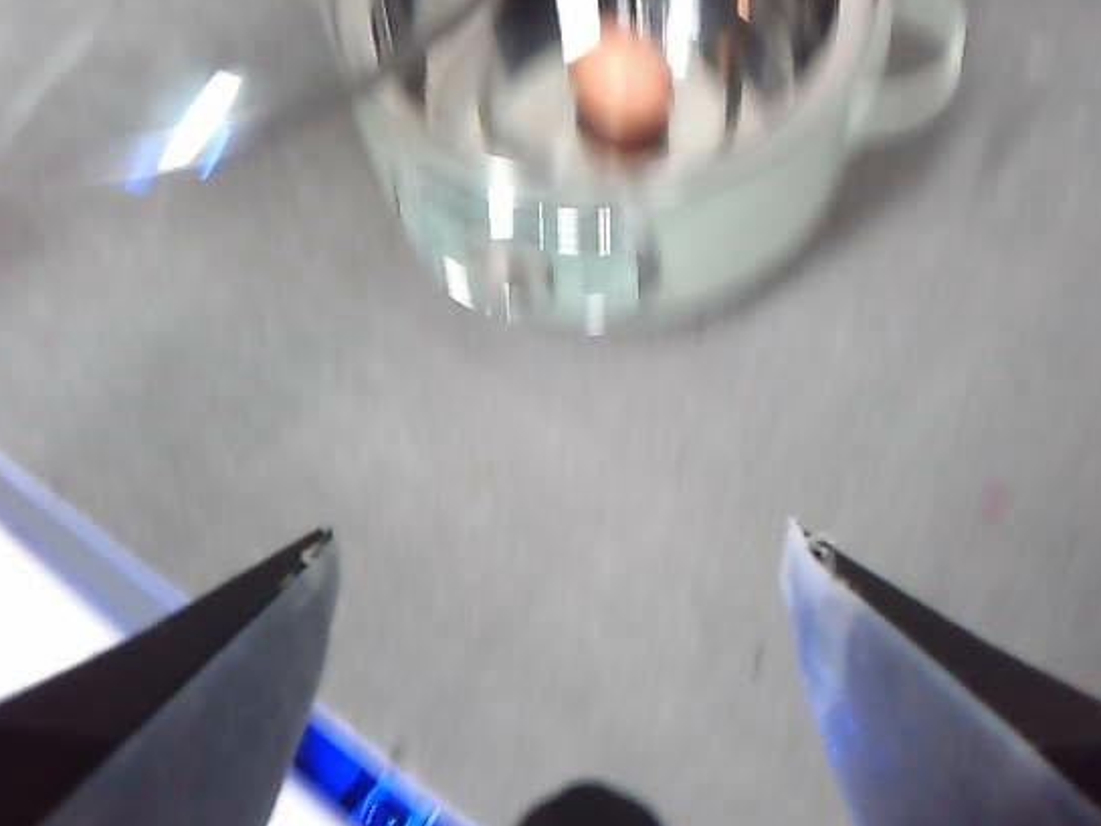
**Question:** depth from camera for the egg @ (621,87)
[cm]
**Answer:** Approx. 46.7 cm.

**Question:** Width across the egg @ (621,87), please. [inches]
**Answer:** Approx. 2.0 in.

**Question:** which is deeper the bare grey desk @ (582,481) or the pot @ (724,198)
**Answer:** The bare grey desk.

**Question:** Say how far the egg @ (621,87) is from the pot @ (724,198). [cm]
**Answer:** Approx. 14.0 cm.

